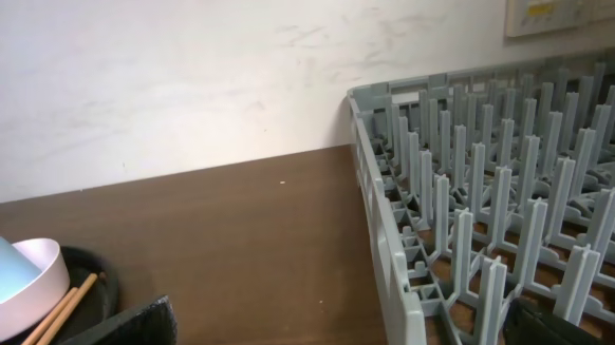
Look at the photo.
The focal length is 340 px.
Q1. Before grasping the bowl near x=24, y=309, does the gripper need to go left?
A1. yep

Q2. What's the forward offset of the bowl near x=24, y=309 from the fingertips along the tool axis in inches? Round it.
A2. Along the tool axis, the bowl near x=24, y=309 sits beyond the tool tip by 7 in.

